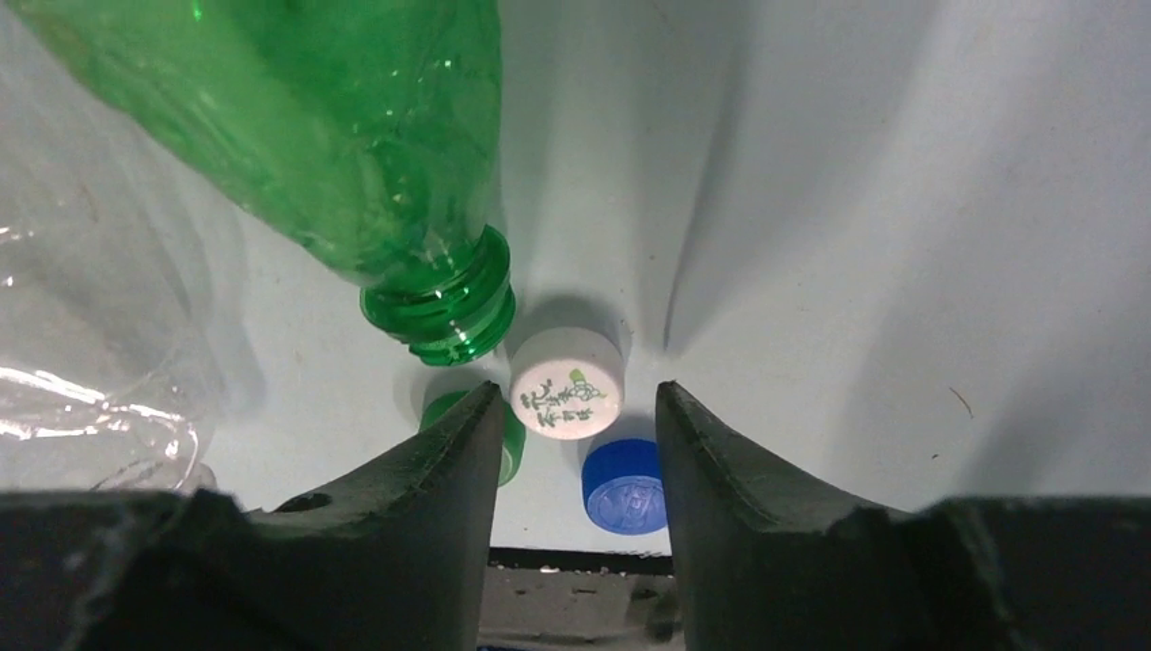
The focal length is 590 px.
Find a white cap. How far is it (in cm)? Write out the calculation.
Pixel: (565, 399)
Edge pixels: (512, 383), (622, 383)
Apparent size = 622 - 512 = 110 px
Physical size ≈ 2.8 cm
Depth = focal length * physical size / apparent size = 590 * 2.8 / 110 = 15.0 cm
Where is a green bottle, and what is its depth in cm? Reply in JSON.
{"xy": [322, 101], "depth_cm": 7.6}
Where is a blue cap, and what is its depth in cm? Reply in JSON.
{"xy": [620, 467], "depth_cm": 16.8}
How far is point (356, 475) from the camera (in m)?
0.09
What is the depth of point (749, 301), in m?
0.15
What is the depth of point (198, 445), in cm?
17.6
